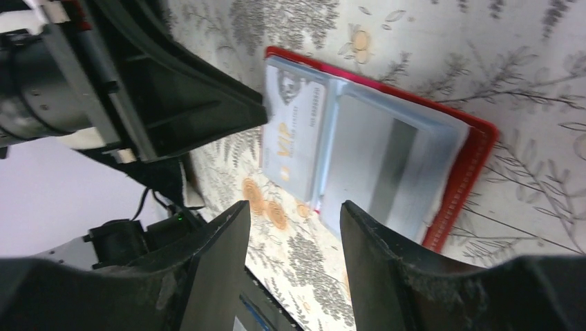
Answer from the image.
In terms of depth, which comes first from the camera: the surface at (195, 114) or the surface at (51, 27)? The surface at (51, 27)
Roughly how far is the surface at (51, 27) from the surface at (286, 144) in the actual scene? Approx. 14.3 cm
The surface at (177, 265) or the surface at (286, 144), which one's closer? The surface at (177, 265)
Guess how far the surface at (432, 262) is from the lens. Approx. 7.1 cm
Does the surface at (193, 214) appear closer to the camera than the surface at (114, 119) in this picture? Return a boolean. False
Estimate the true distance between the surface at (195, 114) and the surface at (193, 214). Approx. 33.9 cm
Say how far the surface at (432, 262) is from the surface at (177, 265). Approx. 6.0 cm
